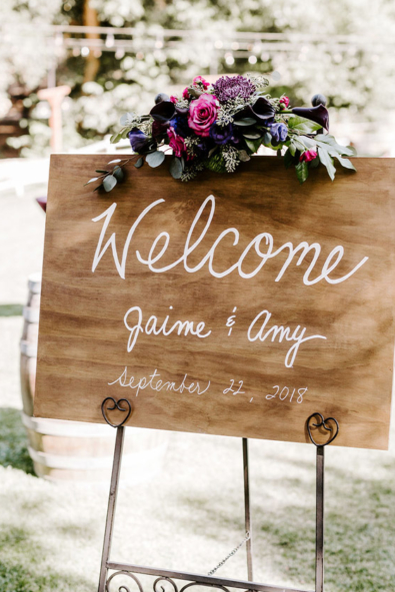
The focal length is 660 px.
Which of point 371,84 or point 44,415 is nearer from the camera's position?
point 44,415

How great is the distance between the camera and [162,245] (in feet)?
5.62

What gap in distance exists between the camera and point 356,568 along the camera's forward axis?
2609 millimetres

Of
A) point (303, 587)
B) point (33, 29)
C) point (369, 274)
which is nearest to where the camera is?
point (369, 274)

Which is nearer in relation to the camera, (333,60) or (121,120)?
(121,120)

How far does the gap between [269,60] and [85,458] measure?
1688 cm

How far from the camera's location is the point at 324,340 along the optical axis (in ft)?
5.37

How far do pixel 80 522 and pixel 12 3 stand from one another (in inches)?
652

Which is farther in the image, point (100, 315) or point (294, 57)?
point (294, 57)

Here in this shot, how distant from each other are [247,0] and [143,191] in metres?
17.1

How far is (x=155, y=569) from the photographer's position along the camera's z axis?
1.71 metres

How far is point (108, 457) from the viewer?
10.2 feet

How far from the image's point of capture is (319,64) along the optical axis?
57.4 feet

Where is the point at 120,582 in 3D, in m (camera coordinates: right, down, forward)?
(-0.31, 1.14, 2.61)

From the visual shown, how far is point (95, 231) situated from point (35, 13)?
17.3 m

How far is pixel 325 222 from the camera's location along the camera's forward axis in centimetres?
162

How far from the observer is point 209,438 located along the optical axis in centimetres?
394

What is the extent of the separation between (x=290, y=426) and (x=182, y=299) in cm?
42

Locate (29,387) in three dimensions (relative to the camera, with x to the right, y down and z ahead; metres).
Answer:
(-0.78, 0.43, 3.09)

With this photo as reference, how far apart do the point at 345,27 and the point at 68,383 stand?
17.7m

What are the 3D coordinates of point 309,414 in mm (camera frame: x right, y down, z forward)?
(278, 296, 1637)

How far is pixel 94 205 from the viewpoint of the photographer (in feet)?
5.73

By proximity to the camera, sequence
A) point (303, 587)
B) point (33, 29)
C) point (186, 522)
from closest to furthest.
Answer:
1. point (303, 587)
2. point (186, 522)
3. point (33, 29)
